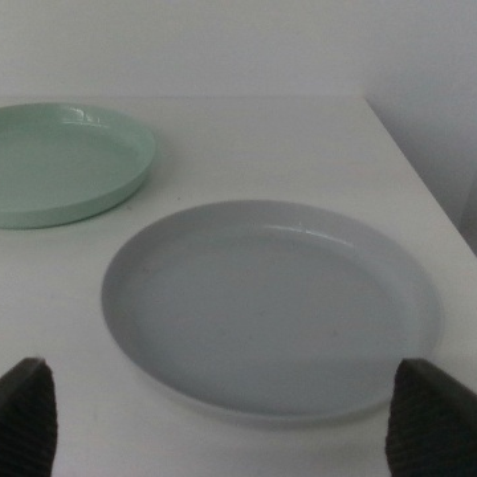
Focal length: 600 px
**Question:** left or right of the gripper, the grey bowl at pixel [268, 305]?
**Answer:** Right.

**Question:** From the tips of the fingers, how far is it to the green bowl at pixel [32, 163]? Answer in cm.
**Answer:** 40.8 centimeters.

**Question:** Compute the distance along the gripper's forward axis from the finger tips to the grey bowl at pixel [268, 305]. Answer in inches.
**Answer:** 8.4 inches.

